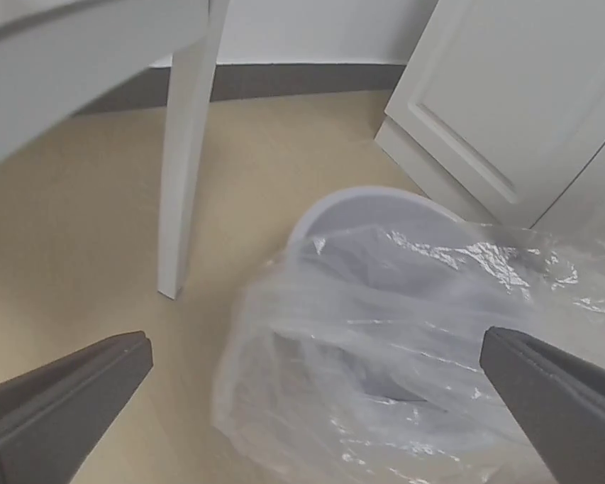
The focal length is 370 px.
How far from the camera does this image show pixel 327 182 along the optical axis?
27.66 inches

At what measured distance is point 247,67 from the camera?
0.720 metres

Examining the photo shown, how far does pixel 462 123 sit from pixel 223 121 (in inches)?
19.02

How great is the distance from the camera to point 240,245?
21.80 inches

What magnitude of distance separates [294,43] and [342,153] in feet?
0.898

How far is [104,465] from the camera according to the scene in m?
0.333

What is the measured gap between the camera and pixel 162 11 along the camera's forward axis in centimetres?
15.3

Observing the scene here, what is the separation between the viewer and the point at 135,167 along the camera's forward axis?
22.60 inches

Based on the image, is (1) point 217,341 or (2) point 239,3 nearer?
(1) point 217,341

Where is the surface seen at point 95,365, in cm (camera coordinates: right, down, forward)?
(-4.6, 2.9, 7.7)

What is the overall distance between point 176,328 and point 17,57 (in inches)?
15.77

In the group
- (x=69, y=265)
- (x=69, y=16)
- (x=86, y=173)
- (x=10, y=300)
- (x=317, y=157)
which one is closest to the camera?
(x=69, y=16)

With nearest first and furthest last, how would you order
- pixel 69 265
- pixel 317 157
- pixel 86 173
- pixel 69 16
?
pixel 69 16, pixel 69 265, pixel 86 173, pixel 317 157

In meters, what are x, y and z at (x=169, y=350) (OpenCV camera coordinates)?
(-0.156, 0.133, 0.428)

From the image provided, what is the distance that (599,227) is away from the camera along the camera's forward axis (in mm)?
492

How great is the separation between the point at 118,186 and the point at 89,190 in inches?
1.85

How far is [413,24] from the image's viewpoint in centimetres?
87.9

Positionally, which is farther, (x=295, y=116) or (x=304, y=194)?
(x=295, y=116)

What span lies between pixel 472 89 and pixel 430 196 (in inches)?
9.95

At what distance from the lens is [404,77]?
27.34 inches

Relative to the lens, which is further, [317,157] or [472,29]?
[317,157]

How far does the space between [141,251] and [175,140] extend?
26.7cm

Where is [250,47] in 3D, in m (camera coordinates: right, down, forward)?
(-0.114, -0.399, 0.686)
